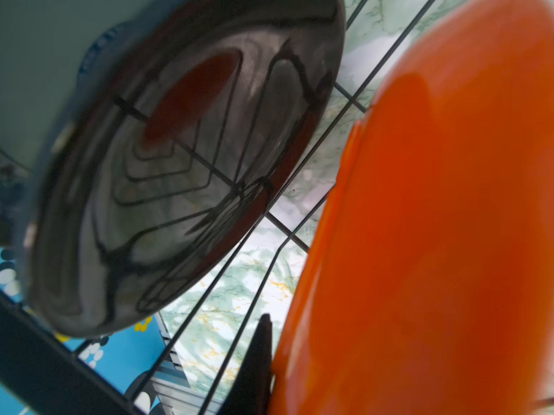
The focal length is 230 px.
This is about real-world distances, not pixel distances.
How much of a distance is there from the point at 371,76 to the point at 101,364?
1.557ft

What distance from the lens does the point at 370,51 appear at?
138 mm

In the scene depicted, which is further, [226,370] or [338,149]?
[226,370]

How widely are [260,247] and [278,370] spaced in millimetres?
164

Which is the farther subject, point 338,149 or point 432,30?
point 338,149

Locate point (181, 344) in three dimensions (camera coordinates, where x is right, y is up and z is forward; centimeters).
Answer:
(-13.9, -18.6, 35.7)

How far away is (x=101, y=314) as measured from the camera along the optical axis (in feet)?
0.279

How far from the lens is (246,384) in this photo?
0.214 feet

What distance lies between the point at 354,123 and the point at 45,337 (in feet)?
0.595

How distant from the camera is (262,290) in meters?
0.256

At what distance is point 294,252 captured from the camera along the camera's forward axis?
0.221m

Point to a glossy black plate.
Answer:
(180, 161)

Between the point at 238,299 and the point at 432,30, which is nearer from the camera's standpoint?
the point at 432,30

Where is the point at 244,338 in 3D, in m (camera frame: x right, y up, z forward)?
(-0.040, -0.153, 0.304)

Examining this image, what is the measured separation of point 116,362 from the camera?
1.234ft

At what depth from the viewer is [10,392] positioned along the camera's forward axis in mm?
80

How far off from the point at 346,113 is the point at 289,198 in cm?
7.7

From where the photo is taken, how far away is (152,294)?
4.24 inches
